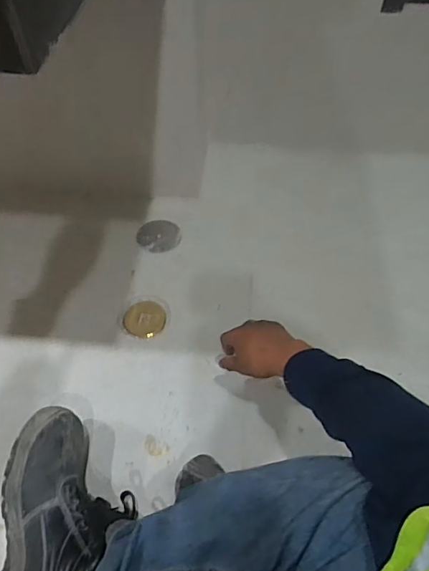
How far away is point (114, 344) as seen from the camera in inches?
34.19

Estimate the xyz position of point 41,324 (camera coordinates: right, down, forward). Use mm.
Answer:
(-331, 75, 881)

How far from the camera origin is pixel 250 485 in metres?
0.493

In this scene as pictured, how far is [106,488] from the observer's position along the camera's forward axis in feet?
2.327

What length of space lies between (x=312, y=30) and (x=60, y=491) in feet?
3.532

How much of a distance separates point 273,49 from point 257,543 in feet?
3.637

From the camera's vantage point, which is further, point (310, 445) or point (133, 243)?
point (133, 243)

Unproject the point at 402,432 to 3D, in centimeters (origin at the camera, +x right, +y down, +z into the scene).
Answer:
(17.2, 13.4, 41.8)

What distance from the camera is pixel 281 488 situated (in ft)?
1.540

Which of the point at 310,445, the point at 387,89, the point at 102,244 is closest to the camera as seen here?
the point at 310,445

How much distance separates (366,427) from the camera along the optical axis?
0.434m

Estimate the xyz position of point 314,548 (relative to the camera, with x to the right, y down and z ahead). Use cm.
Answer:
(9.1, 23.9, 41.7)

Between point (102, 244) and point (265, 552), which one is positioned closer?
point (265, 552)

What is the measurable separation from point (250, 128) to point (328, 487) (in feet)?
3.351

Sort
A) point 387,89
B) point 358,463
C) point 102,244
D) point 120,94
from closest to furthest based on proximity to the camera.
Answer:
1. point 358,463
2. point 120,94
3. point 102,244
4. point 387,89

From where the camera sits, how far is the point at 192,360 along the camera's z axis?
0.849 meters

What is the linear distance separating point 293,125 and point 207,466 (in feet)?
2.958

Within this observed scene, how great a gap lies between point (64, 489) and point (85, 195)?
2.251 feet

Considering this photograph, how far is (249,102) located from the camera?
1.222 metres

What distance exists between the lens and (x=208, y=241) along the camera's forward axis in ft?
3.311

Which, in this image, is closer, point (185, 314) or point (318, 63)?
point (185, 314)

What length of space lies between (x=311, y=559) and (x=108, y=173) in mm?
872

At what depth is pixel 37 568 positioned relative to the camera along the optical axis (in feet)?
1.782
